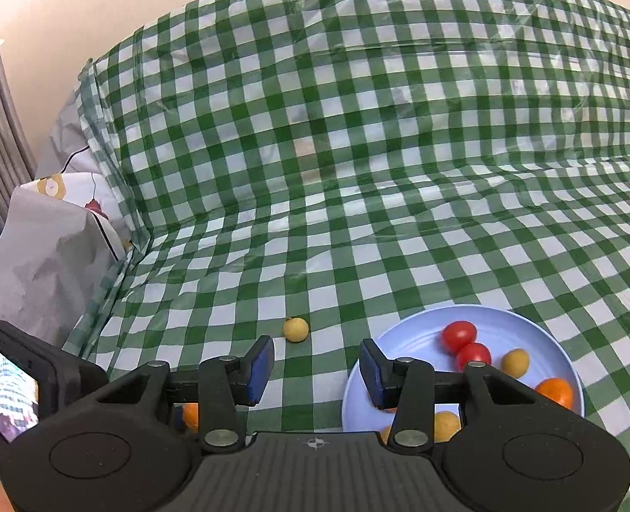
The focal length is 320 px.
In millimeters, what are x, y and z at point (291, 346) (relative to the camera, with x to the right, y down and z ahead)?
(-25, 94, 327)

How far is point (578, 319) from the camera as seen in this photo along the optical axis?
25.2 centimetres

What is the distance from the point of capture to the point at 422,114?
50.6cm

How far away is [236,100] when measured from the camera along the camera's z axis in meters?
0.490

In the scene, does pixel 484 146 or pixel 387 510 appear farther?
pixel 484 146

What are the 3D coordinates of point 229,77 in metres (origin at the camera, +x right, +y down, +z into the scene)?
(-0.147, -0.310, 0.483)

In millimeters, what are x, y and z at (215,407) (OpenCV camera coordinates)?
(-24, 35, 67)

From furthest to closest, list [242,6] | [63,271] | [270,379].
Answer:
[242,6] → [63,271] → [270,379]

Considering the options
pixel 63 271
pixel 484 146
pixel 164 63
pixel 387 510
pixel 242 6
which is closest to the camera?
pixel 387 510

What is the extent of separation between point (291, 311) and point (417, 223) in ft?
0.699

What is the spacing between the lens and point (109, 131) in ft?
1.616

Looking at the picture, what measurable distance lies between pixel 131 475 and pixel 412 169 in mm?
586

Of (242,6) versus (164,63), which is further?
(164,63)

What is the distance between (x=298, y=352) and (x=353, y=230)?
0.209 metres

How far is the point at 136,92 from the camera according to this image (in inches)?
18.90

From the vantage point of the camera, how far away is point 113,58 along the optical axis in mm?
460

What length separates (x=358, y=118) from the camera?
1.692ft

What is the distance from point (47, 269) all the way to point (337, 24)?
59.1cm

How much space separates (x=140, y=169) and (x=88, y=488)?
23.98 inches

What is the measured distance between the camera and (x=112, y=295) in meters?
0.439

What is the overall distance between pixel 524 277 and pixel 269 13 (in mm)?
561

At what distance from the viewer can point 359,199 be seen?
0.508 meters
